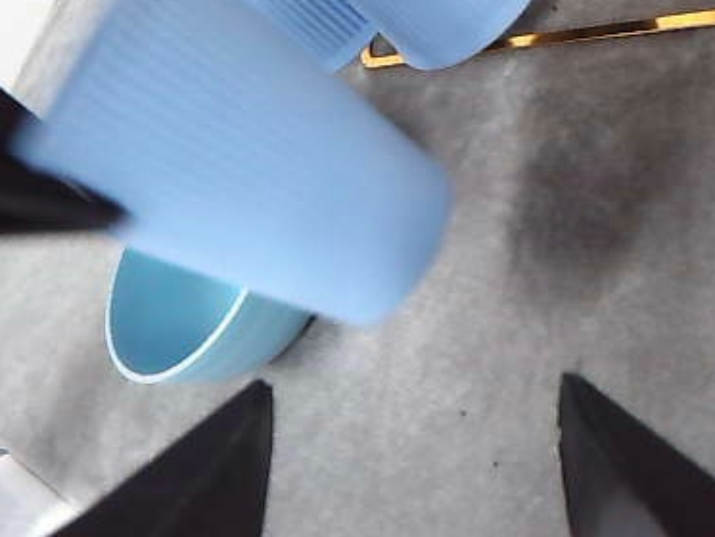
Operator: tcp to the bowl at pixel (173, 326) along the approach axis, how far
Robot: About 26.0cm
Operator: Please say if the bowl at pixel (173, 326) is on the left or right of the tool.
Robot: Left
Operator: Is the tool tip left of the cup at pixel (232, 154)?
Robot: No
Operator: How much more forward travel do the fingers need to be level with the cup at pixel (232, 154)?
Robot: About 8.6cm
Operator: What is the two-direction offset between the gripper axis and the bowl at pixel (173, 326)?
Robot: Left: 11.4cm and down: 13.5cm
